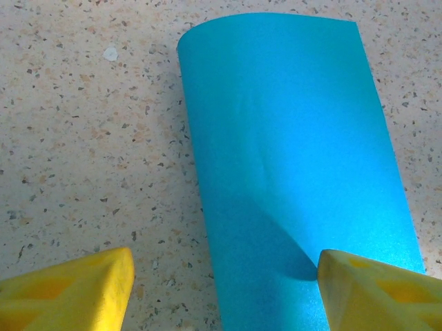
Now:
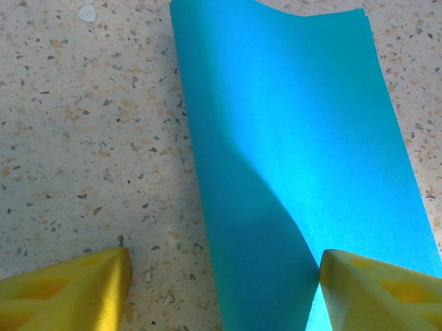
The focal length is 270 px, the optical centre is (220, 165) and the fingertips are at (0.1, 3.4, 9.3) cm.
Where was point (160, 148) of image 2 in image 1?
[166, 163]
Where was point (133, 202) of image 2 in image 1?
[144, 205]
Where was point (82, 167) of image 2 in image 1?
[104, 177]
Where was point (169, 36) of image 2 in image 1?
[175, 74]
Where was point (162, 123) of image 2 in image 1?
[168, 144]
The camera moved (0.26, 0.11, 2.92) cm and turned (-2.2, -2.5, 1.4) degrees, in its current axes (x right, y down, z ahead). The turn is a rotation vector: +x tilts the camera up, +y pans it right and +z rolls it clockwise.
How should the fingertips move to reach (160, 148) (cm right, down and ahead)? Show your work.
In image 1: (166, 163)
Lens distortion: small
Without the rotation = (166, 163) rotated by (2.2, 2.5, -1.4) degrees = (178, 154)
Disparity in x = 178 - 160 = 18 px
Pixels from centre = 178 - 220 = -42 px
Depth = (focal length * move right - pixels from centre * move ahead) / disparity = (270 * 0.26 - (-42) * 2.92) / 18 = (70.2 - (-122.64)) / 18 = 192.84 / 18 = 10.7 cm
Right of the camera = (x - centre x) * depth / focal length = (160 - 220) * 10.7 / 270 = -2.4 cm
Down from the camera = (y - centre y) * depth / focal length = (148 - 165) * 10.7 / 270 = -0.7 cm
Offset = (right, down, depth) - fingertips = (-2.4, -0.7, 10.7) - (0.1, 3.4, 9.3) = (-2.5, -4.1, 1.4) cm
Between the fingers? no
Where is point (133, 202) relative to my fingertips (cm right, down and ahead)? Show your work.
In image 1: (144, 205)
Lens distortion: small
Without the rotation = (144, 205) rotated by (2.2, 2.5, -1.4) degrees = (158, 196)
Disparity in x = 158 - 133 = 25 px
Pixels from centre = 158 - 220 = -62 px
Depth = (focal length * move right - pixels from centre * move ahead) / disparity = (270 * 0.26 - (-62) * 2.92) / 25 = (70.2 - (-181.04)) / 25 = 251.24 / 25 = 10.0 cm
Right of the camera = (x - centre x) * depth / focal length = (133 - 220) * 10.0 / 270 = -3.2 cm
Down from the camera = (y - centre y) * depth / focal length = (202 - 165) * 10.0 / 270 = 1.4 cm
Offset = (right, down, depth) - fingertips = (-3.2, 1.4, 10.0) - (0.1, 3.4, 9.3) = (-3.3, -2.0, 0.7) cm
Between the fingers? maybe
